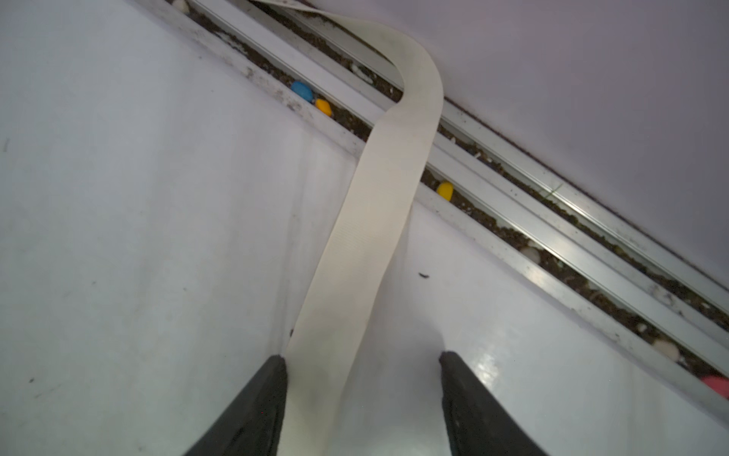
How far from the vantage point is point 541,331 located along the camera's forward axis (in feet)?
0.322

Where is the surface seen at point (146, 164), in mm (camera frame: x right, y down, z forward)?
(-90, -22, 107)

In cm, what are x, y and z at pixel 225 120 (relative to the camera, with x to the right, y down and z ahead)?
(-5.7, -4.0, 10.9)

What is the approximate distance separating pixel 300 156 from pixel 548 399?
0.428 ft

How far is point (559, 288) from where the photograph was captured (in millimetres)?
114

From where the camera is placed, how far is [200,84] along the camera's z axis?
0.362 feet

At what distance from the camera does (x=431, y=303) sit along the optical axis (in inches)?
3.94

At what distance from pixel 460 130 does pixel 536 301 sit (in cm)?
9.1

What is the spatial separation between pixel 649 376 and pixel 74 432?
0.722 ft

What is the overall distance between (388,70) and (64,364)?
0.193 meters

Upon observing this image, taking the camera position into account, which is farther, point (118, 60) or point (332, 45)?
point (332, 45)

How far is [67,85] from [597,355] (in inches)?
9.51

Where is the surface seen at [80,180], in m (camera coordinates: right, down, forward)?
(-0.118, -0.016, 0.107)

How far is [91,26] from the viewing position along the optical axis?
11.4 cm

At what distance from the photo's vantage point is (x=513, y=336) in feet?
0.323

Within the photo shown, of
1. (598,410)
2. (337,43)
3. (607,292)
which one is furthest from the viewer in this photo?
(337,43)

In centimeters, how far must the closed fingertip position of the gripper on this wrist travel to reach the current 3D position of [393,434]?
2.8

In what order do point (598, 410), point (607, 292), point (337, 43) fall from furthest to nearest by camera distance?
1. point (337, 43)
2. point (607, 292)
3. point (598, 410)

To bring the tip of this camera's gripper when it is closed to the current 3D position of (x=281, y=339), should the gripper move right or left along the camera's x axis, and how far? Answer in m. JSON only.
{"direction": "left", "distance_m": 0.030}

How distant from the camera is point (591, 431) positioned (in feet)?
0.310

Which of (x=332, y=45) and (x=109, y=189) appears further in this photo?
(x=332, y=45)

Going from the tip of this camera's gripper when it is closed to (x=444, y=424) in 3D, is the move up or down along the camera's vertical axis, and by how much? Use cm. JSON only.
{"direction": "down", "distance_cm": 2.1}

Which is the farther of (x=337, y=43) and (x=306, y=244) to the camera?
(x=337, y=43)

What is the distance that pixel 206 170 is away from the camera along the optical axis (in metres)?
0.107

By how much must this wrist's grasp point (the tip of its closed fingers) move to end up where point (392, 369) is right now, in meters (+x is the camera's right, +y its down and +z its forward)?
(0.013, 0.003, 0.004)

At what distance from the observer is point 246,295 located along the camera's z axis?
10.2 cm

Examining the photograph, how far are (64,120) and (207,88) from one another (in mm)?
63
